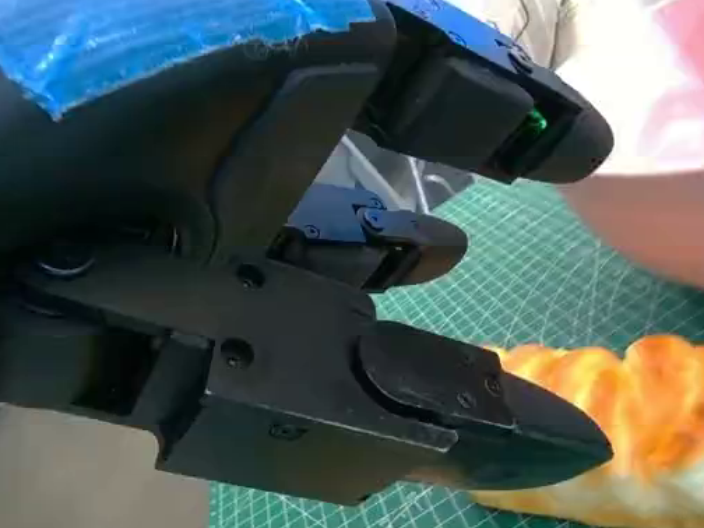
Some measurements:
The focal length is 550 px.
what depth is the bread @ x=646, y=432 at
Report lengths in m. 0.155 meters.
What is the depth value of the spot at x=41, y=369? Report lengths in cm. 6.1 centimeters.
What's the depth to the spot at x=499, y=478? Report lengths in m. 0.095 meters.
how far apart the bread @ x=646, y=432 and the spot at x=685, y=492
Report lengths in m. 0.018 meters.
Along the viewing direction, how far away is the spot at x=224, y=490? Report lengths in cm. 30.3 centimeters.
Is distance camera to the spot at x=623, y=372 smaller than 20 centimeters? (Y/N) Y.
